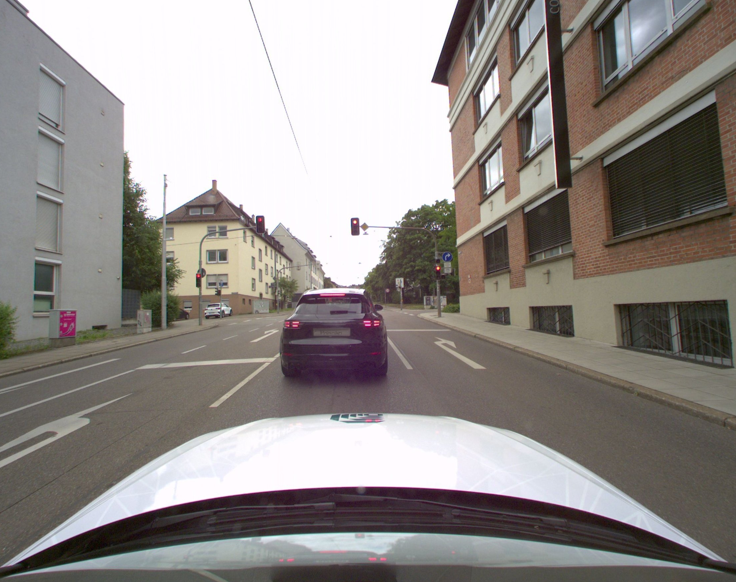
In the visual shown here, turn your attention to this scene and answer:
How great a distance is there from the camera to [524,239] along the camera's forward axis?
1246 cm

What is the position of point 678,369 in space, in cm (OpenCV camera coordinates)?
(532, 134, 582)

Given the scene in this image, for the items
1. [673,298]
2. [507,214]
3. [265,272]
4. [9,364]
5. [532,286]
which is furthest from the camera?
[265,272]

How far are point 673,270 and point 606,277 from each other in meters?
1.71

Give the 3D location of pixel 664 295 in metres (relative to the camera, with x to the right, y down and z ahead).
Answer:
(6.14, 0.10, 7.02)

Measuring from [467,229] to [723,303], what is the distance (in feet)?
43.1

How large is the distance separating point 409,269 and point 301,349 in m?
36.3

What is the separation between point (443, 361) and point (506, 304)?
796 centimetres

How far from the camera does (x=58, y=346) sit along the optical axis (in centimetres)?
1054

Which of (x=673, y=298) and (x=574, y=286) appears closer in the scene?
(x=673, y=298)

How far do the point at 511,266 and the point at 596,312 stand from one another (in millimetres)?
4922

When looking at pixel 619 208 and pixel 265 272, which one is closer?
pixel 619 208

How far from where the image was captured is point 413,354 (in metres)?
8.07

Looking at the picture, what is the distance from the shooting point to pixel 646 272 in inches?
291

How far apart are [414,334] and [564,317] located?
4.86 m

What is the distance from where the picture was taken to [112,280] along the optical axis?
653 inches

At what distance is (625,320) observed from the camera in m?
8.28

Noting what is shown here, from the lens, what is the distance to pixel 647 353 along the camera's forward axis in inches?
279

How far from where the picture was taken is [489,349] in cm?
913

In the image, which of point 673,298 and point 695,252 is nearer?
point 695,252

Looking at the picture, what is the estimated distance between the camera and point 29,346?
10.9 m

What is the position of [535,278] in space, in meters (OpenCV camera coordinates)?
(5.90, -0.42, 11.74)

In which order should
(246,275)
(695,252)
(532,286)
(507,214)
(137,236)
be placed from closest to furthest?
(695,252) → (532,286) → (507,214) → (137,236) → (246,275)
